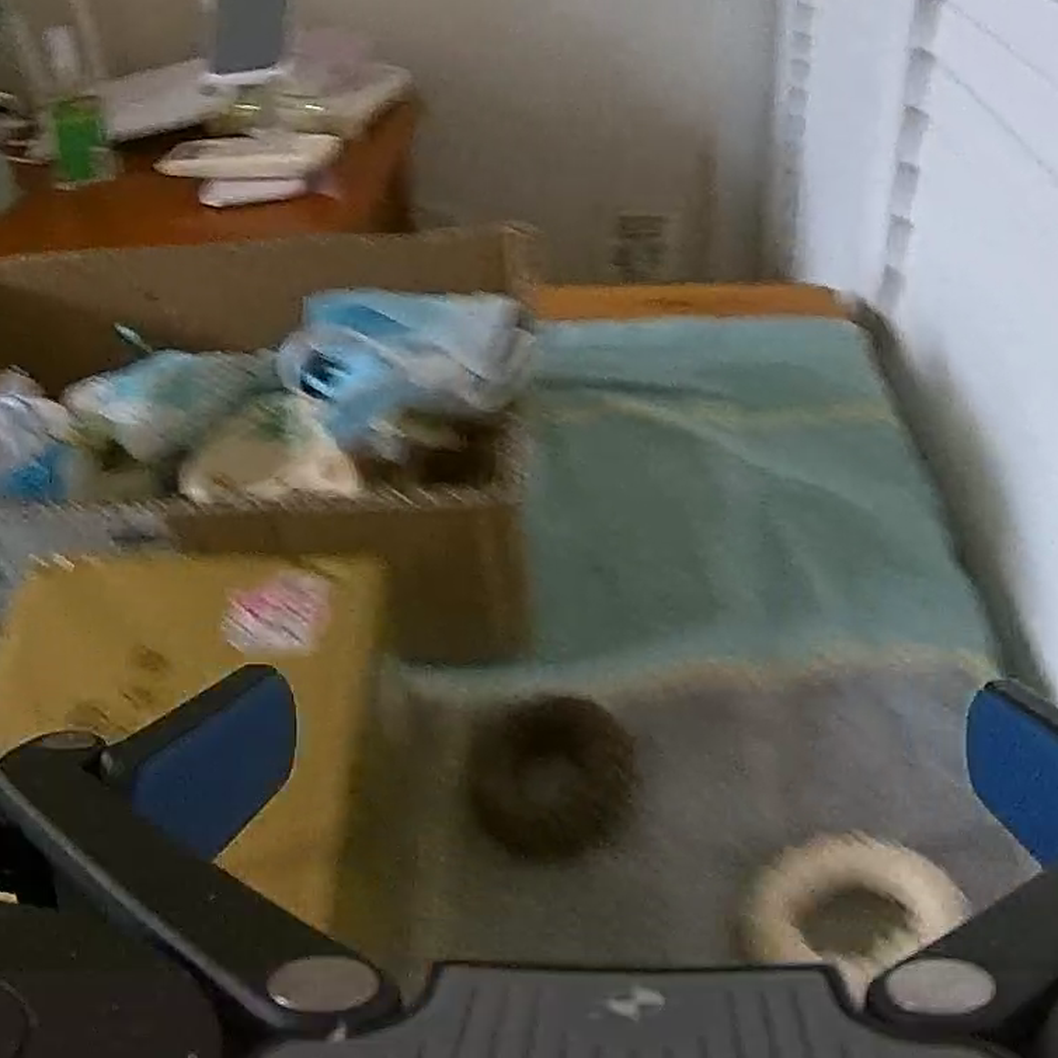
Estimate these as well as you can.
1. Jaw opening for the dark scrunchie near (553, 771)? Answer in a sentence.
Edge to edge, the dark scrunchie near (553, 771) spans 42 mm.
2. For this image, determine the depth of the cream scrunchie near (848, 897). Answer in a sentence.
By my estimate, the cream scrunchie near (848, 897) is 218 mm from the camera.
